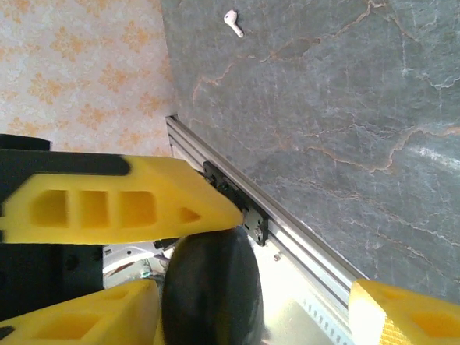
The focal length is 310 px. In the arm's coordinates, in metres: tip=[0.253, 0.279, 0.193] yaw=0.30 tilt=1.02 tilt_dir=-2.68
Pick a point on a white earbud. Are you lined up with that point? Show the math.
White earbud: at (231, 17)
Where the gripper would land if it went straight down: (253, 293)
Error right in the image ≈ -0.300 m
Error up in the image ≈ 0.043 m
Image right, in the arm's axes = (cos(yaw), sin(yaw)) = (cos(0.30), sin(0.30)) = (0.955, 0.296)
Image up, in the arm's axes = (-sin(yaw), cos(yaw)) = (-0.296, 0.955)
Move = error right × image right + error up × image up = -0.300 × (0.955, 0.296) + 0.043 × (-0.296, 0.955) = (-0.299, -0.048) m
New position = tip + move = (0.253, 0.279) + (-0.299, -0.048) = (-0.046, 0.231) m
Distance to move = √((-0.299)² + (-0.048)²) = 0.303 m
Lined up (within 0.02 m)? 0.303 ≥ 0.02, so no
